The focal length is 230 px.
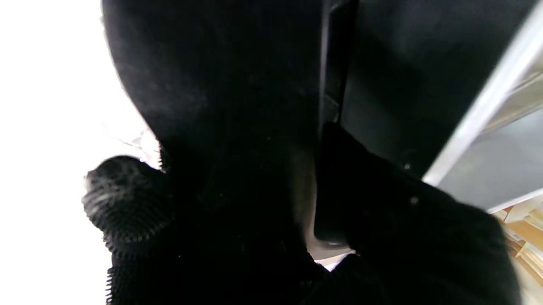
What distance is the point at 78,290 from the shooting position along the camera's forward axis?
210mm

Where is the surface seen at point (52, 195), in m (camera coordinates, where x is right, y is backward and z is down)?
(-0.115, -0.123, 0.022)

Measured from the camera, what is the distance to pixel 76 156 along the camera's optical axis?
0.110 metres

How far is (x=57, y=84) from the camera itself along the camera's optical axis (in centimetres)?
8.6

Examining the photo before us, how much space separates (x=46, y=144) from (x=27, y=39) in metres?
0.047

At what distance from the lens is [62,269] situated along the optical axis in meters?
0.177

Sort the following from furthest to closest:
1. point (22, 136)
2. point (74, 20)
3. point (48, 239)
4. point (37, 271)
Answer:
1. point (37, 271)
2. point (48, 239)
3. point (22, 136)
4. point (74, 20)

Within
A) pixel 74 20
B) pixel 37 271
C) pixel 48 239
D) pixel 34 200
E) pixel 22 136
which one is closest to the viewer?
pixel 74 20

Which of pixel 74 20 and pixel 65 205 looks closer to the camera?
pixel 74 20

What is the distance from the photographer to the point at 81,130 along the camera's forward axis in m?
0.101

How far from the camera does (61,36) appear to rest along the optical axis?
0.076m

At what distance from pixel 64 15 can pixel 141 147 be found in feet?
0.199

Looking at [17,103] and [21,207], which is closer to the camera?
[17,103]

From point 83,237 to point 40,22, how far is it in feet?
0.456

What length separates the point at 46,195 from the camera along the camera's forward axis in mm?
121

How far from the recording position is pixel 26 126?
0.093m

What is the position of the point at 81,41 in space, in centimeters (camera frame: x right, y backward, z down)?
(-6.4, -7.9, -3.9)

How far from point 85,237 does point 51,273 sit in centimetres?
5.9

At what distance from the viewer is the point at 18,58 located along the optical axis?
0.077 m

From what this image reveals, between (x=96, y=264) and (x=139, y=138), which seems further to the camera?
(x=96, y=264)

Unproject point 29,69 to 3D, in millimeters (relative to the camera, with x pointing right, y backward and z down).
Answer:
(-83, -80, -30)
